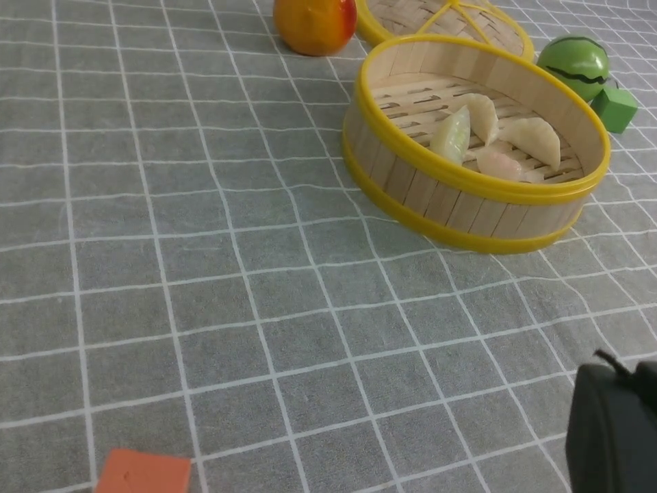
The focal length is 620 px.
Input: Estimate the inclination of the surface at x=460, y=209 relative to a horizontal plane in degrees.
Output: 83
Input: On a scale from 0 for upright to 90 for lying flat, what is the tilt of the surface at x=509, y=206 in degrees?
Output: 1
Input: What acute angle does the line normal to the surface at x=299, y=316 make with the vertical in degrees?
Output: 0
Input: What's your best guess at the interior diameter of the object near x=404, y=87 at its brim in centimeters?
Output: 21
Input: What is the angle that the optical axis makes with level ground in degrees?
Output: 42
